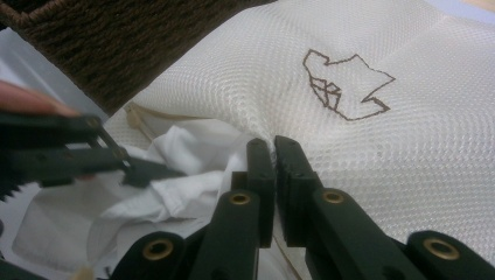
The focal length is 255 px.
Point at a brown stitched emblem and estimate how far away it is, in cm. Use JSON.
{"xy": [344, 84], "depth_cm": 18.7}
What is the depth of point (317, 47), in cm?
20.5
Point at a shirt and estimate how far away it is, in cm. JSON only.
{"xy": [187, 164], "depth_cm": 15.6}
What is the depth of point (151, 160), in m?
0.160
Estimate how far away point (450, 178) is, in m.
0.135
